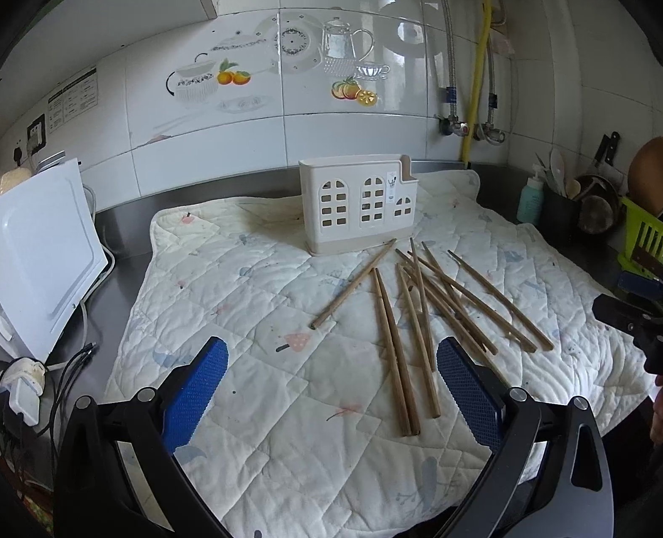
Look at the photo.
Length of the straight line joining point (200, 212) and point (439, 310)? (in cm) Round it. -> Around 45 centimetres.
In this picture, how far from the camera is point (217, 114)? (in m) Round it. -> Around 0.40 metres.
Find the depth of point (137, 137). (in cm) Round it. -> Around 37 centimetres.
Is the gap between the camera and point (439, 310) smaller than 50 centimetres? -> Yes.
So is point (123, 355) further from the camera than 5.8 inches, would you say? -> Yes.
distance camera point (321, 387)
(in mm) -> Around 212 millimetres.
